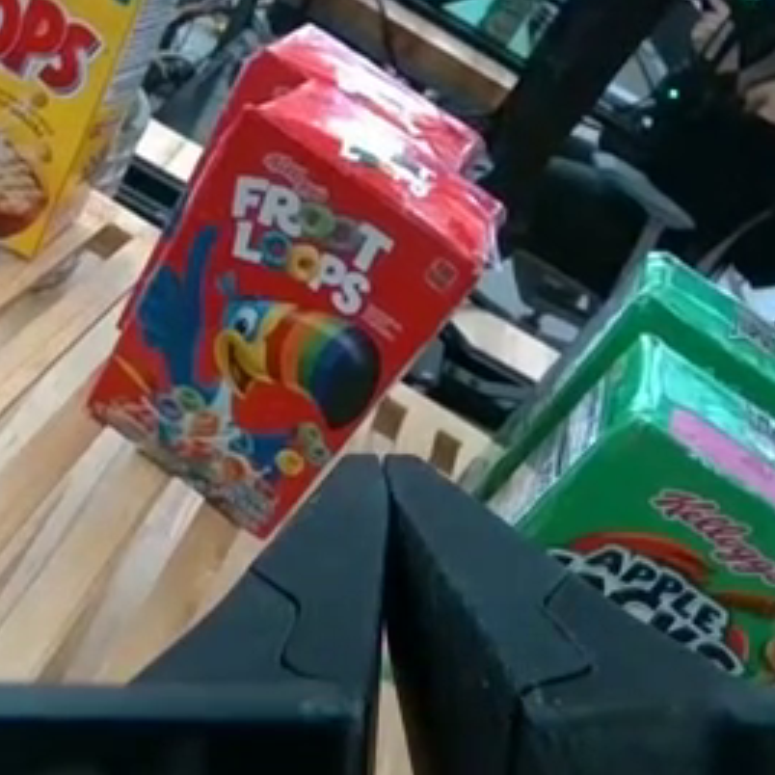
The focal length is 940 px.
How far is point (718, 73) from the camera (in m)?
1.851
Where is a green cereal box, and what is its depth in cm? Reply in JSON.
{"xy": [692, 507], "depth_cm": 21.7}
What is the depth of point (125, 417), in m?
0.297
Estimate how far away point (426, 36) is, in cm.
159.8
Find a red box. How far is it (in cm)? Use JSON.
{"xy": [319, 261], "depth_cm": 25.0}
